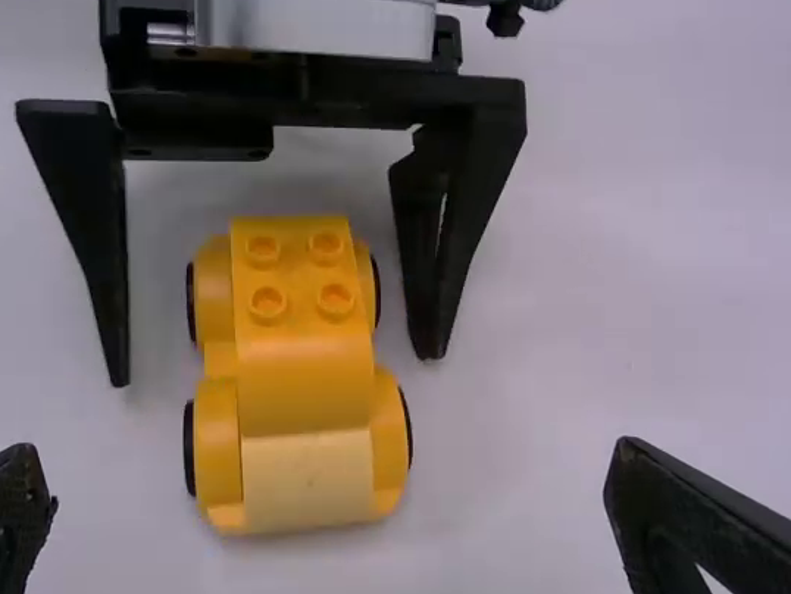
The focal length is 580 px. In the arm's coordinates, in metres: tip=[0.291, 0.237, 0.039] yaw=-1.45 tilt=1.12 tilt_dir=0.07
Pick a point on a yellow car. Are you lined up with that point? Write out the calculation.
Yellow car: at (302, 388)
Spot straight below the gripper: (301, 570)
Error right in the image ≈ -0.003 m
Error up in the image ≈ 0.032 m
Image right, in the arm's axes = (cos(yaw), sin(yaw)) = (cos(-1.45), sin(-1.45)) = (0.121, -0.993)
Image up, in the arm's axes = (-sin(yaw), cos(yaw)) = (0.993, 0.121)
Move = error right × image right + error up × image up = -0.003 × (0.121, -0.993) + 0.032 × (0.993, 0.121) = (0.031, 0.007) m
New position = tip + move = (0.291, 0.237) + (0.031, 0.007) = (0.322, 0.244) m
Distance to move = √(0.031² + 0.007²) = 0.032 m
Lined up (within 0.02 m)? 0.032 ≥ 0.02, so no
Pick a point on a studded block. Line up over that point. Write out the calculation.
Studded block: at (266, 300)
Spot straight below the gripper: (301, 570)
Error right in the image ≈ -0.013 m
Error up in the image ≈ 0.054 m
Image right, in the arm's axes = (cos(yaw), sin(yaw)) = (cos(-1.45), sin(-1.45)) = (0.121, -0.993)
Image up, in the arm's axes = (-sin(yaw), cos(yaw)) = (0.993, 0.121)
Move = error right × image right + error up × image up = -0.013 × (0.121, -0.993) + 0.054 × (0.993, 0.121) = (0.052, 0.019) m
New position = tip + move = (0.291, 0.237) + (0.052, 0.019) = (0.343, 0.256) m
Distance to move = √(0.052² + 0.019²) = 0.055 m
Lined up before moving (within 0.02 m)? 0.055 ≥ 0.02, so no
